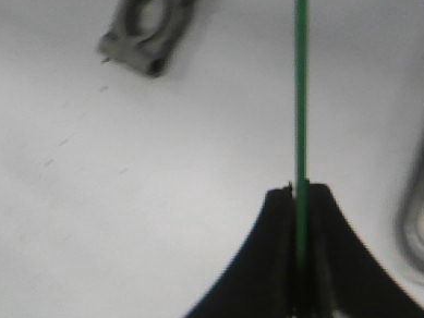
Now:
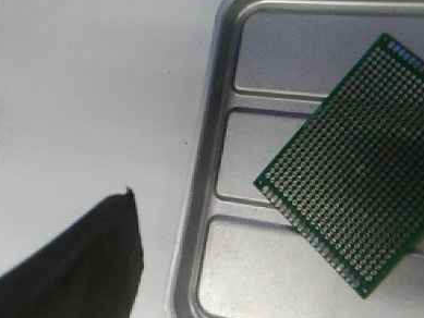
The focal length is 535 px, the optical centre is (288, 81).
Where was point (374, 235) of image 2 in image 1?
out of view
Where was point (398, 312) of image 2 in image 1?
out of view
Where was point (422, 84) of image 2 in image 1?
out of view
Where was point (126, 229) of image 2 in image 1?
on the gripper
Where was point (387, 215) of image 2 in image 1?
out of view
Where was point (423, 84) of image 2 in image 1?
out of view
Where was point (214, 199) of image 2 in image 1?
out of view
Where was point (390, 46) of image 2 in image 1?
out of view
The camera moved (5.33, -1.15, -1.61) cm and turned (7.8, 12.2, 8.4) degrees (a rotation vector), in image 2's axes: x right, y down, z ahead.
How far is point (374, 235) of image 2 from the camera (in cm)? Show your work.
Same point in image 1: out of view, so can't triangulate
Depth ≈ 19.8 cm
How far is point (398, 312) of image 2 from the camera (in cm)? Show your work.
Same point in image 1: out of view, so can't triangulate
Depth ≈ 19.1 cm
